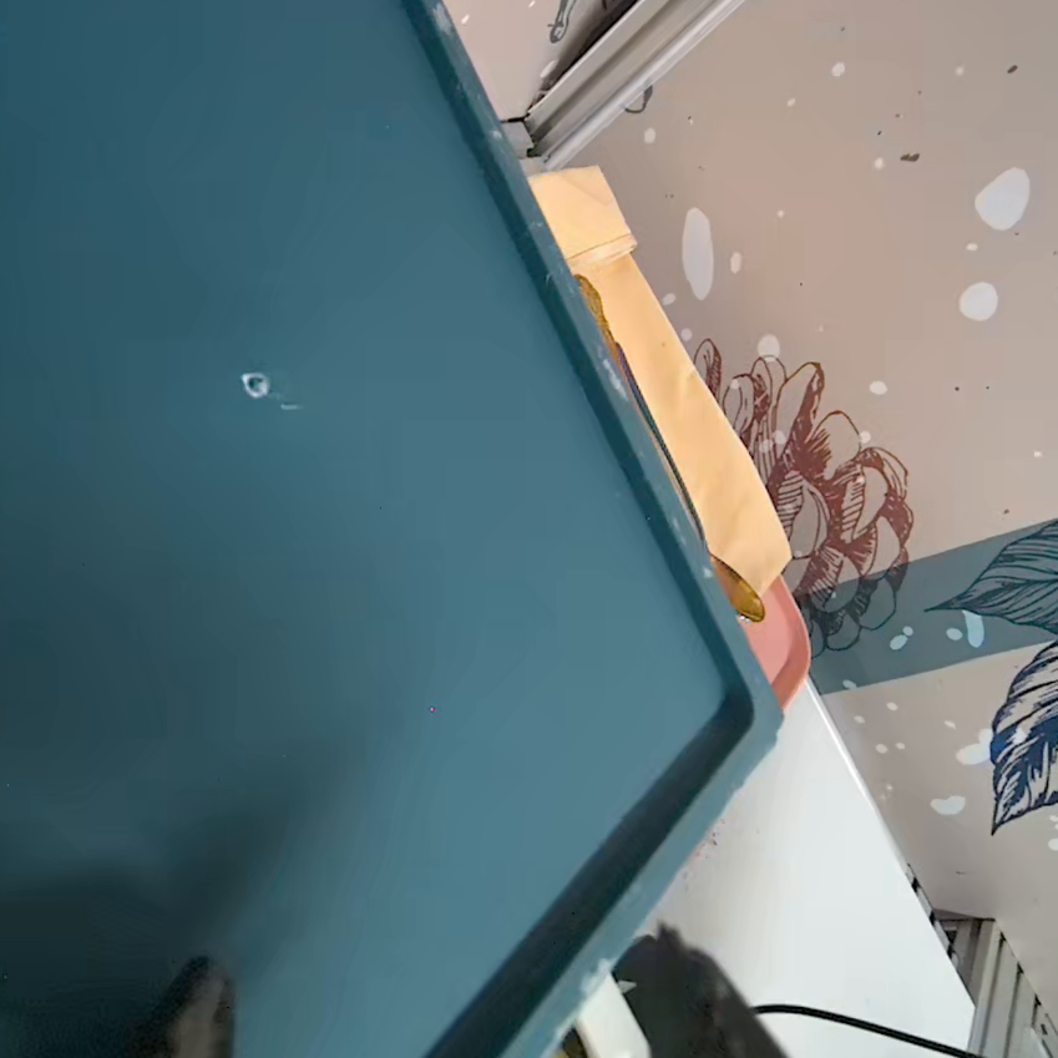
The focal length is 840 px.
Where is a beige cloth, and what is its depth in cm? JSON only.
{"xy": [575, 195], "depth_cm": 60.5}
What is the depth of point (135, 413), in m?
0.114
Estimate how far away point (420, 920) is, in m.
0.118
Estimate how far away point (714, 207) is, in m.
0.651
